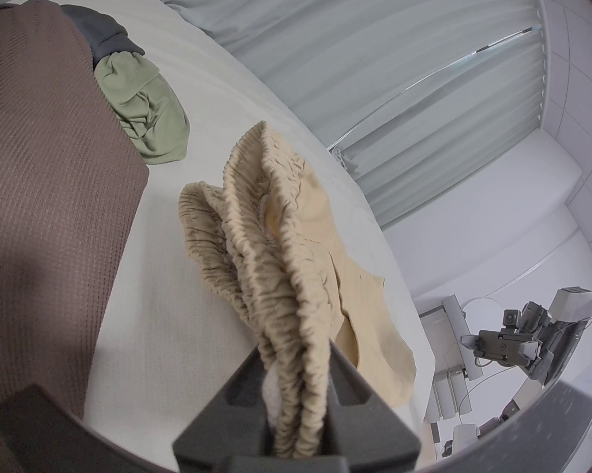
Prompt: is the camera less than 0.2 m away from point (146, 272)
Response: yes

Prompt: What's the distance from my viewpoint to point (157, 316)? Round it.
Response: approximately 0.09 m

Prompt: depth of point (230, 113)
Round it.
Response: approximately 0.29 m

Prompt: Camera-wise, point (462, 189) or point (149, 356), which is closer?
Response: point (149, 356)

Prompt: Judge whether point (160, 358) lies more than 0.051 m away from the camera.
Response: yes

